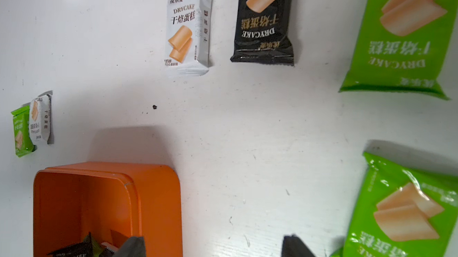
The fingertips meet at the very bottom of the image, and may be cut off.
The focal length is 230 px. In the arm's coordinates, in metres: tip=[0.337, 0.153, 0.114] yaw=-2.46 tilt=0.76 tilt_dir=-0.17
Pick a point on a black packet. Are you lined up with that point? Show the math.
Black packet: pixel (264, 45)
Where the gripper would land, going straight down: (281, 194)
Error right in the picture ~ -0.006 m
Error up in the picture ~ 0.108 m
Picture right, in the arm's axes = (cos(yaw), sin(yaw)) = (cos(-2.46), sin(-2.46)) = (-0.777, -0.630)
Picture up, in the arm's axes = (-sin(yaw), cos(yaw)) = (0.630, -0.777)
Move = error right * picture right + error up * picture up = -0.006 * (-0.777, -0.630) + 0.108 * (0.630, -0.777) = (0.073, -0.080) m
Goal = tip + move = (0.337, 0.153) + (0.073, -0.080) = (0.410, 0.073) m
Distance to move = sqrt(0.073**2 + (-0.080)**2) = 0.108 m
Lined up (within 0.02 m)? 0.108 >= 0.02, so no
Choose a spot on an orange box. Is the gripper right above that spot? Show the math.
Orange box: pixel (114, 200)
Where the gripper would land, going straight down: (281, 194)
Error right in the picture ~ -0.207 m
Error up in the picture ~ -0.033 m
Picture right, in the arm's axes = (cos(yaw), sin(yaw)) = (cos(-2.46), sin(-2.46)) = (-0.777, -0.630)
Picture up, in the arm's axes = (-sin(yaw), cos(yaw)) = (0.630, -0.777)
Move = error right * picture right + error up * picture up = -0.207 * (-0.777, -0.630) + (-0.033) * (0.630, -0.777) = (0.140, 0.156) m
Goal = tip + move = (0.337, 0.153) + (0.140, 0.156) = (0.477, 0.309) m
Distance to move = sqrt(0.140**2 + 0.156**2) = 0.210 m
Lined up (within 0.02 m)? 0.210 >= 0.02, so no
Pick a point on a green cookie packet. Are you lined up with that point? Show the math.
Green cookie packet: pixel (25, 147)
Where the gripper would land, going straight down: (281, 194)
Error right in the picture ~ -0.437 m
Error up in the picture ~ 0.023 m
Picture right, in the arm's axes = (cos(yaw), sin(yaw)) = (cos(-2.46), sin(-2.46)) = (-0.777, -0.630)
Picture up, in the arm's axes = (-sin(yaw), cos(yaw)) = (0.630, -0.777)
Move = error right * picture right + error up * picture up = -0.437 * (-0.777, -0.630) + 0.023 * (0.630, -0.777) = (0.354, 0.257) m
Goal = tip + move = (0.337, 0.153) + (0.354, 0.257) = (0.691, 0.410) m
Distance to move = sqrt(0.354**2 + 0.257**2) = 0.437 m
Lined up (within 0.02 m)? 0.437 >= 0.02, so no
